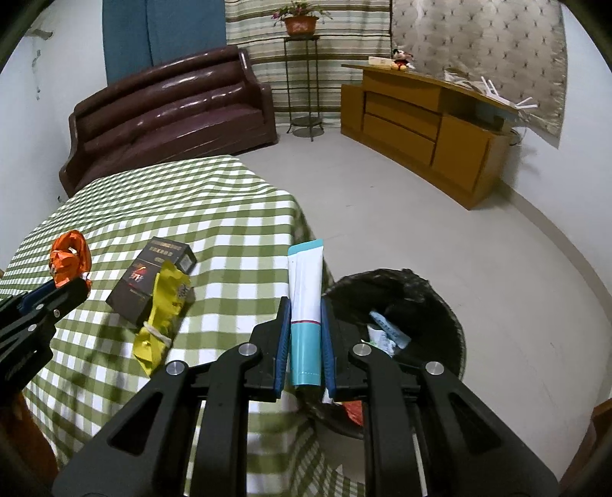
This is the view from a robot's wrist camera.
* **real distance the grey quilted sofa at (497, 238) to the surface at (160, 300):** grey quilted sofa not visible
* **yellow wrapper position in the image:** (163, 317)
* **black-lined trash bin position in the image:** (420, 294)
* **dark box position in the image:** (152, 275)
